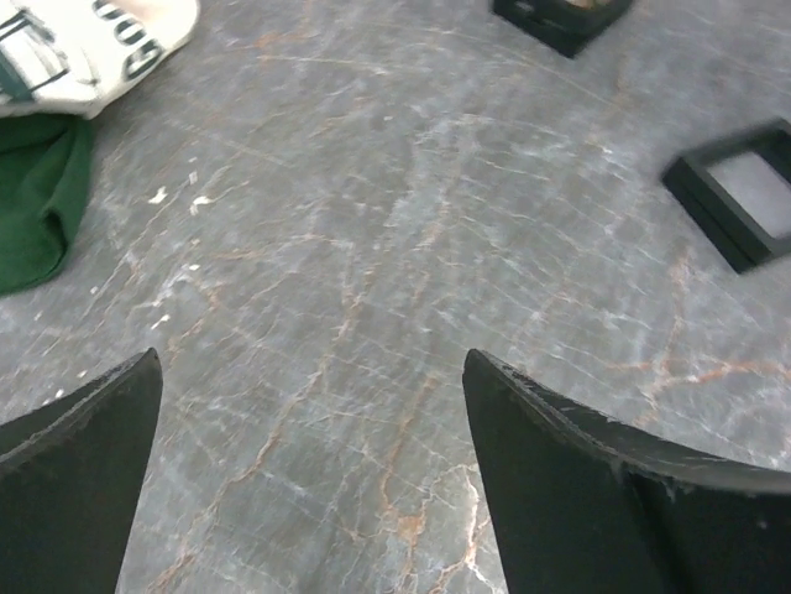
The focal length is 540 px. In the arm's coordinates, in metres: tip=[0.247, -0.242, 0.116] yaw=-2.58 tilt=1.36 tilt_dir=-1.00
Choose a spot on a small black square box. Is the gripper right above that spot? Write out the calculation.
Small black square box: at (775, 141)
Spot straight below the gripper: (323, 446)
Error right in the picture ≈ 0.254 m
Error up in the picture ≈ 0.161 m
Picture right, in the arm's axes = (cos(yaw), sin(yaw)) = (cos(-2.58), sin(-2.58)) = (-0.846, -0.533)
Picture up, in the arm's axes = (-sin(yaw), cos(yaw)) = (0.533, -0.846)
Move = error right · picture right + error up · picture up = 0.254 · (-0.846, -0.533) + 0.161 · (0.533, -0.846) = (-0.129, -0.272) m
Goal = tip + move = (0.247, -0.242) + (-0.129, -0.272) = (0.118, -0.514) m
Length of the move = √((-0.129)² + (-0.272)²) = 0.301 m
Lined up (within 0.02 m)? 0.301 ≥ 0.02, so no
